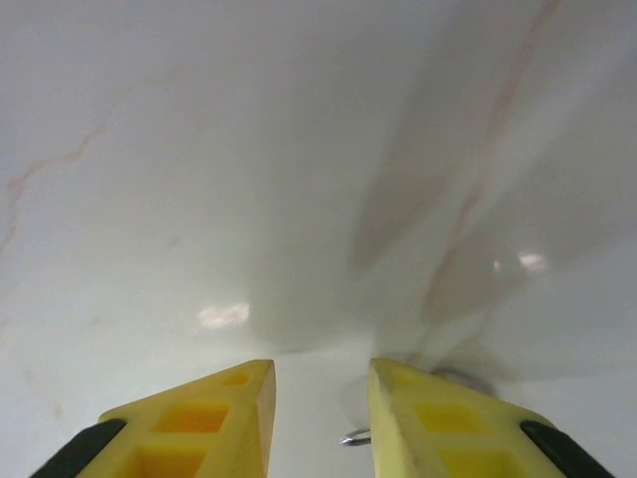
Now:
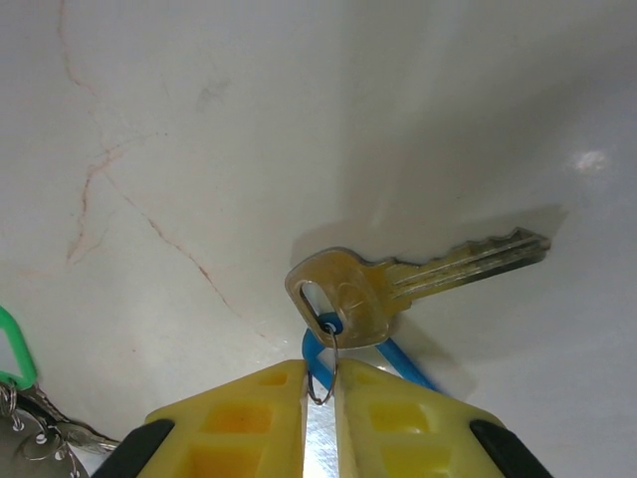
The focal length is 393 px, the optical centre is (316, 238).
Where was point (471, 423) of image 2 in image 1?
on the gripper
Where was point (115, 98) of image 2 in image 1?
[27, 297]
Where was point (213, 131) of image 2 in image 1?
[95, 340]
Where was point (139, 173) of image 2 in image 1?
[28, 341]
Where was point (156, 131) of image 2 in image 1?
[52, 325]
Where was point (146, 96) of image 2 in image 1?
[52, 305]
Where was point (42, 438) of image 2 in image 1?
out of view
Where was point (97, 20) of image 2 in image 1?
[31, 257]
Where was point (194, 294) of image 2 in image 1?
[44, 424]
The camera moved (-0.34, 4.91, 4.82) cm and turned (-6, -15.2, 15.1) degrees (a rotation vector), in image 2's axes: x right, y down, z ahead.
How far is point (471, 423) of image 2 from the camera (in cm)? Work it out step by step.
In image 1: it moves with the camera, so can't triangulate
Estimated depth ≈ 6.3 cm
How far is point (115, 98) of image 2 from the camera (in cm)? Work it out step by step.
In image 1: (27, 297)
Lens distortion: small
With the camera's turn undone = (27, 297) rotated by (6, 15.2, -15.1) degrees = (182, 301)
Disparity in y = 301 − 98 = 203 px
Pixels from centre = 301 − 238 = 63 px
Depth = (focal length × move down − pixels from centre × move ahead) / disparity = (393 × 4.91 − 63 × 4.82) / 203 = (1929.63 − 303.66) / 203 = 1625.97 / 203 = 8.0 cm
